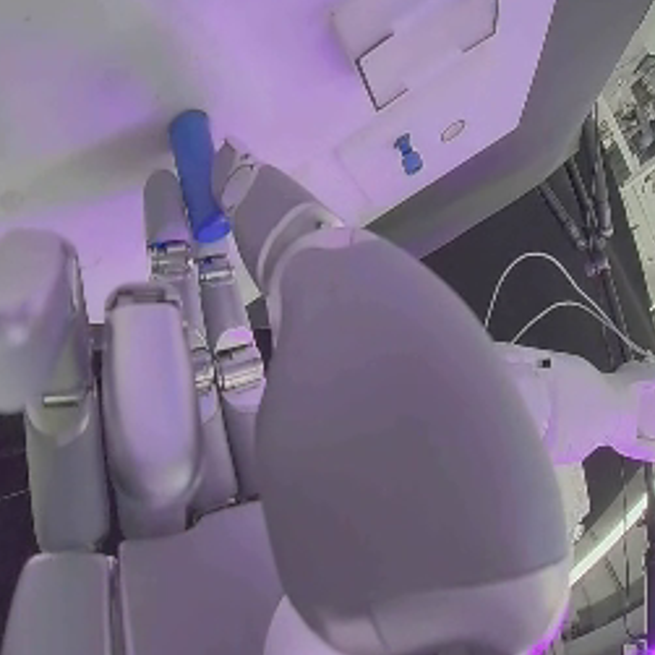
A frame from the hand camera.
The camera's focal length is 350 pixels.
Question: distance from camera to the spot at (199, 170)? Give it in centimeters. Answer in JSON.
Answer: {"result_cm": 11.4}

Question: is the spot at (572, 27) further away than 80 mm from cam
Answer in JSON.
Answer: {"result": true}

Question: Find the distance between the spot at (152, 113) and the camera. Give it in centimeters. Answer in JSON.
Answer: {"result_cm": 11.6}

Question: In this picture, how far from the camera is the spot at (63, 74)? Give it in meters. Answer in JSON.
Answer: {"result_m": 0.081}

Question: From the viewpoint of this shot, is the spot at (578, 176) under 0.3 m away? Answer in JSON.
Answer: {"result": false}

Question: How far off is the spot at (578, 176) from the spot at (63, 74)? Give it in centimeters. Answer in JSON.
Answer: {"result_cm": 90.8}

